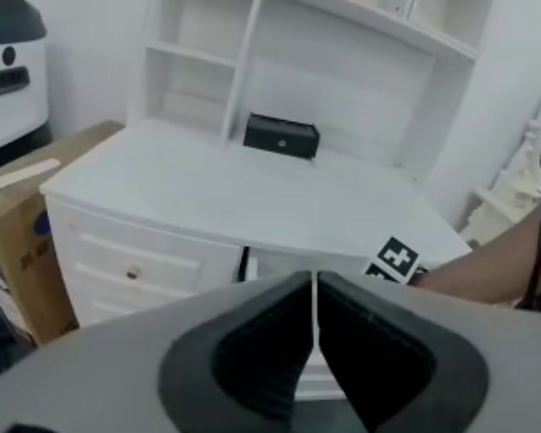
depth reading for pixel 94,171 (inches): 19.8
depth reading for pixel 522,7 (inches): 21.1
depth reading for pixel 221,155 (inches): 27.9
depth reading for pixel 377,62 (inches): 29.7
